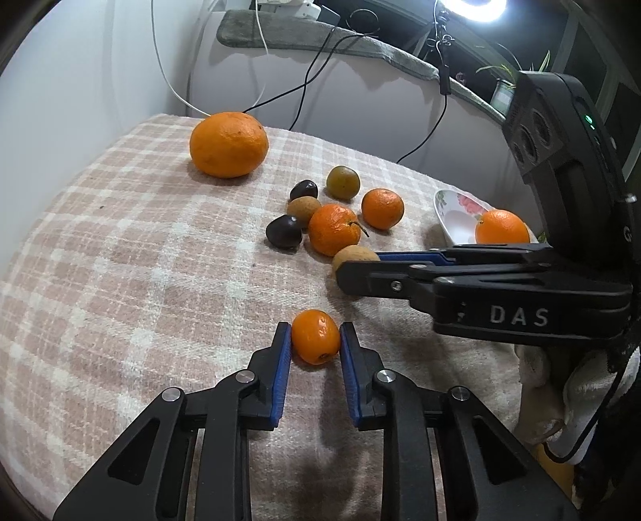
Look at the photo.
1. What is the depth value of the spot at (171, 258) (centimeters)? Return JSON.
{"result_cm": 13.5}
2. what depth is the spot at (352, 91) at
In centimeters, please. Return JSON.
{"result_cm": 39.1}
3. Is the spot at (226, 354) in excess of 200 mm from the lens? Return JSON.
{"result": false}
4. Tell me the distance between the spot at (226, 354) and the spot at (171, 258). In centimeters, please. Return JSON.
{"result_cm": 7.1}
